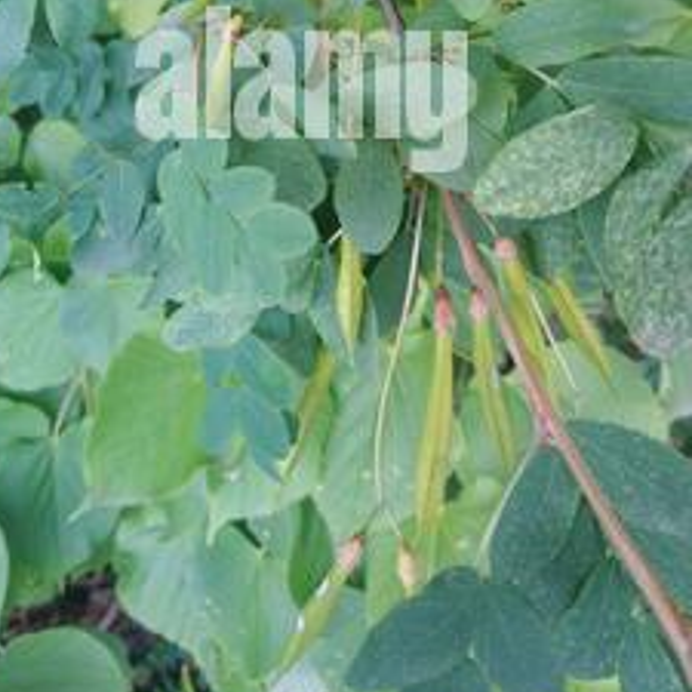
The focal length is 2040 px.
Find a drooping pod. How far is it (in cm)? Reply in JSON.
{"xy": [435, 432], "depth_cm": 36.1}
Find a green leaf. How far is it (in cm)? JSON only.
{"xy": [146, 425], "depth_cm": 48.0}
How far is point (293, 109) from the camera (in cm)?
34.2
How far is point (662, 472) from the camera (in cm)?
32.2
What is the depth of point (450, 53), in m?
0.35
